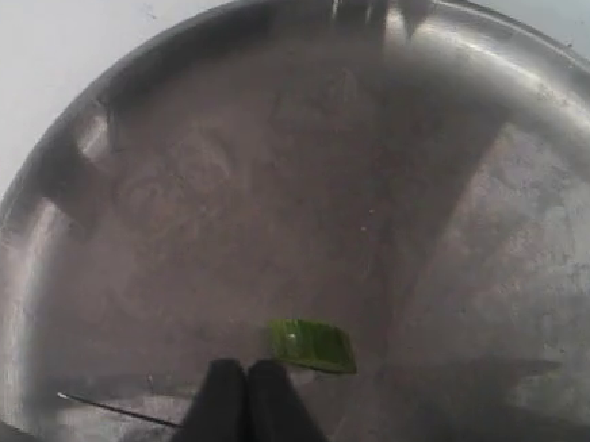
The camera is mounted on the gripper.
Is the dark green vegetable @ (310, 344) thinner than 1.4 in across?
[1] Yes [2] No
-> [1] Yes
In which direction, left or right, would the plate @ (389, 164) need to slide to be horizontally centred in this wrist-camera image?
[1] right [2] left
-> [2] left
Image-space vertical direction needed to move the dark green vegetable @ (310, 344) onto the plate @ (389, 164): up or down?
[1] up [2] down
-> [1] up
